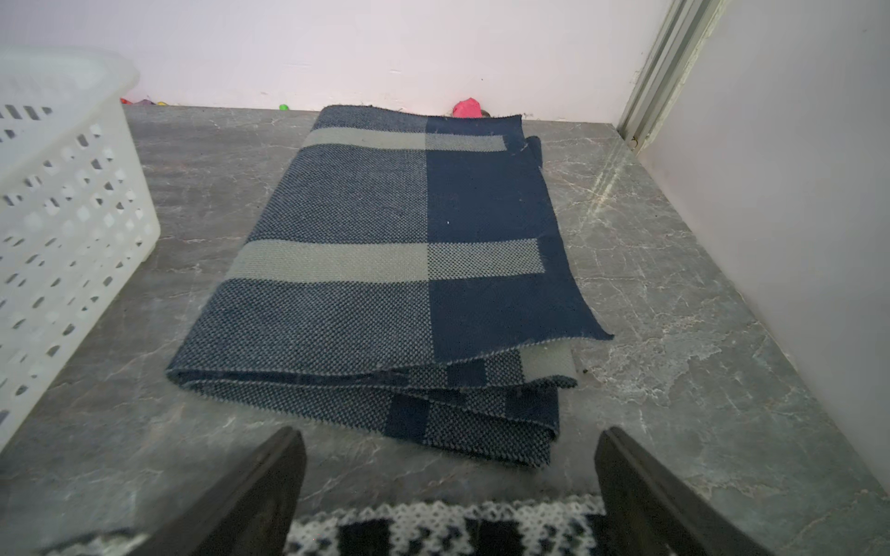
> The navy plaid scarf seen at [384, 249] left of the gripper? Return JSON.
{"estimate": true}
